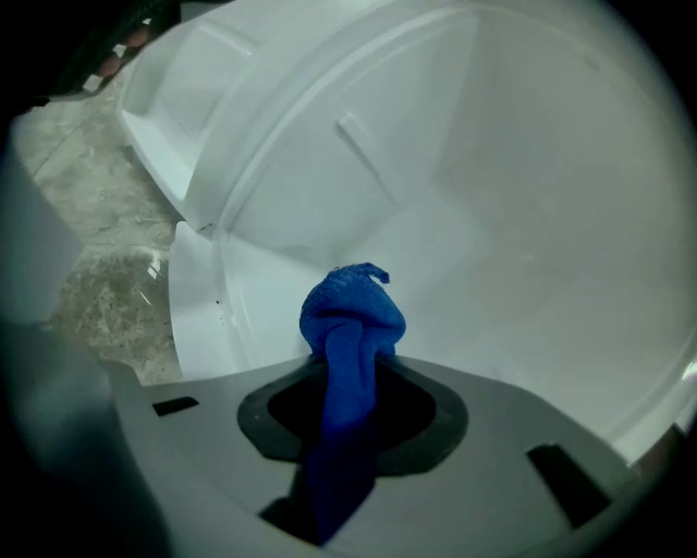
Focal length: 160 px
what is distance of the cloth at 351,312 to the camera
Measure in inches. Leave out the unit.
3.9
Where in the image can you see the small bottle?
Not in this picture.
